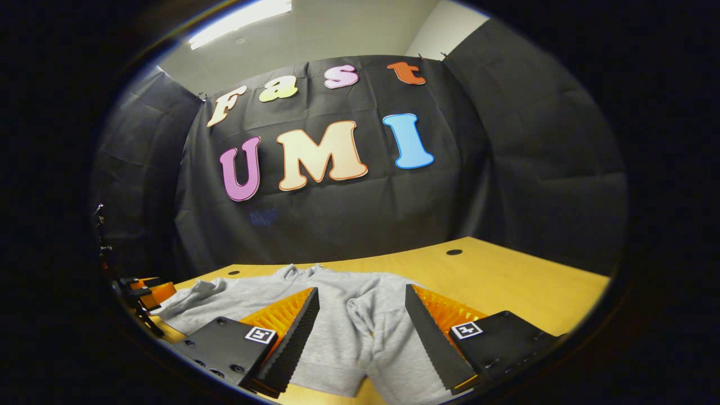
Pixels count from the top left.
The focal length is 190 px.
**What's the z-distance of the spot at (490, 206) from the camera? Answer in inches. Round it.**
about 27 inches

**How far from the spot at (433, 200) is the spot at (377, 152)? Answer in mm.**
about 314 millimetres

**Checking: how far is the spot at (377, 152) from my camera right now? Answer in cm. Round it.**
about 69 centimetres

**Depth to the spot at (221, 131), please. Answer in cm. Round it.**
about 71 centimetres

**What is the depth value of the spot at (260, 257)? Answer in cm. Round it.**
about 73 centimetres

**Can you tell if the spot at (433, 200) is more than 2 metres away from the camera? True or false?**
false

